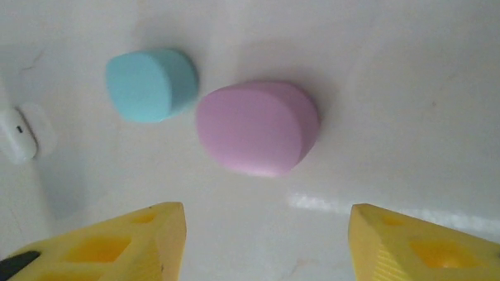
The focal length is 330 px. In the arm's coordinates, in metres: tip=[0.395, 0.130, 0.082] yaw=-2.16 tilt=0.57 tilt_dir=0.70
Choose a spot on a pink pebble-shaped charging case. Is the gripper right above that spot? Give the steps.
Pink pebble-shaped charging case: pixel (258, 127)
Spot straight below the gripper: (343, 139)
Offset right in the picture ≈ -0.029 m
Offset up in the picture ≈ 0.009 m
Picture right, in the arm's axes = (cos(yaw), sin(yaw)) = (cos(-2.16), sin(-2.16)) = (-0.556, -0.831)
Picture up, in the arm's axes = (-sin(yaw), cos(yaw)) = (0.831, -0.556)
Move = offset right × picture right + offset up × picture up = -0.029 × (-0.556, -0.831) + 0.009 × (0.831, -0.556) = (0.024, 0.019) m
Goal = tip + move = (0.395, 0.130) + (0.024, 0.019) = (0.419, 0.149) m
Distance to move = √(0.024² + 0.019²) = 0.031 m
Lined up (within 0.02 m)? 0.031 ≥ 0.02, so no
